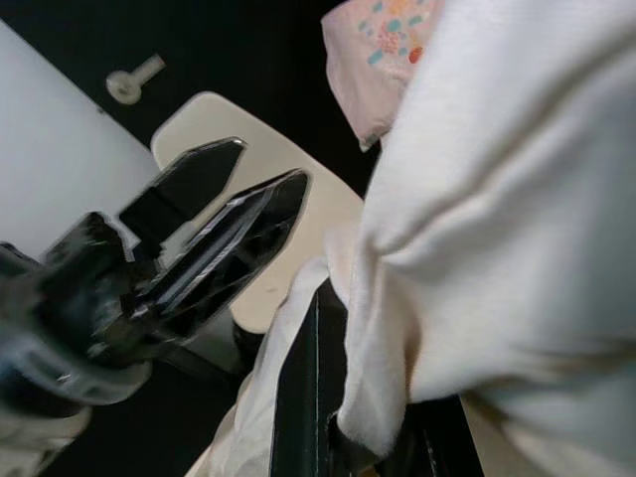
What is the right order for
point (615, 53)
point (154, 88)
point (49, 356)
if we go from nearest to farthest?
1. point (615, 53)
2. point (49, 356)
3. point (154, 88)

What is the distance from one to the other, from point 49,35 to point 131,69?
161mm

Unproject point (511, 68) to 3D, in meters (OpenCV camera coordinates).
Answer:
(0.026, -0.022, 0.054)

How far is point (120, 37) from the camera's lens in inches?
34.52

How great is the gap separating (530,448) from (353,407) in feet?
0.12

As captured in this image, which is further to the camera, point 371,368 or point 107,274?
point 107,274

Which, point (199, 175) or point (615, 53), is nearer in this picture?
point (615, 53)

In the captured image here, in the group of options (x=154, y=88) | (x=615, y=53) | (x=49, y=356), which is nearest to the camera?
(x=615, y=53)

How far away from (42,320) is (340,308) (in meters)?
0.11

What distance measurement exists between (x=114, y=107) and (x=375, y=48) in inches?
23.35

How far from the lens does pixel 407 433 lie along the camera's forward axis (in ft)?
0.21

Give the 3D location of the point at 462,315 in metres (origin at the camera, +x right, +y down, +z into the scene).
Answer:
(0.022, 0.013, 0.062)

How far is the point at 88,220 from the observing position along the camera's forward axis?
154 mm

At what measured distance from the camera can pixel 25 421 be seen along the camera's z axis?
0.14 m

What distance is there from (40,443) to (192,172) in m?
0.12

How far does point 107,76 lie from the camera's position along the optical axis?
881mm

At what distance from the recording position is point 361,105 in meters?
0.92

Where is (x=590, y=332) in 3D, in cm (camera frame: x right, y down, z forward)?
(4.1, 1.5, 6.1)

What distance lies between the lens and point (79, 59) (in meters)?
0.86

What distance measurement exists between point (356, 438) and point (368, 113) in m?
0.90

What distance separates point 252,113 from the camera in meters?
1.01

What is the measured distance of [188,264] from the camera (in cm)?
13.6

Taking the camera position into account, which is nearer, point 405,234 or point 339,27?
point 405,234
